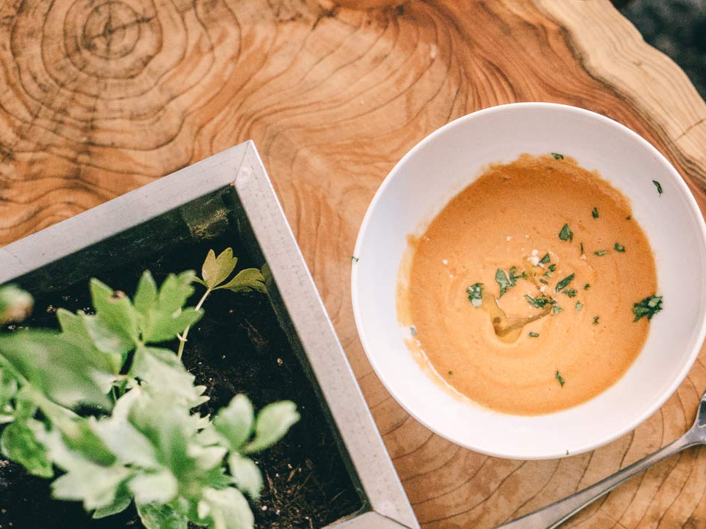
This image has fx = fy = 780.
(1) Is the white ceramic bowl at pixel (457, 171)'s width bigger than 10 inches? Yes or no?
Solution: No.
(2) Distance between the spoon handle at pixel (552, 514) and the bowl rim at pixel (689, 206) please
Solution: 5.9 inches.
